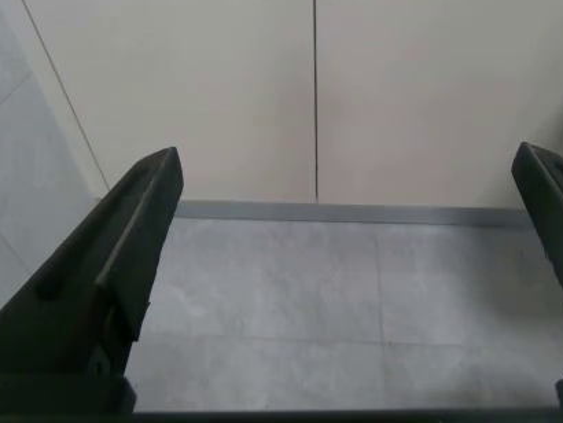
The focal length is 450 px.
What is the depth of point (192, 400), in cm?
74.2
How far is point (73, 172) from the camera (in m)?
0.84
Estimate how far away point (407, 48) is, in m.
0.67
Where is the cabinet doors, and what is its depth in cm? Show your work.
Location: (305, 52)
Edges: (54, 65), (313, 65)
Span in pixels = 313 − 54 = 259 px
Real span ≈ 41.1 cm
Distance = focal length × real span / span in pixels = 450 × 41.1 / 259 = 71.4 cm
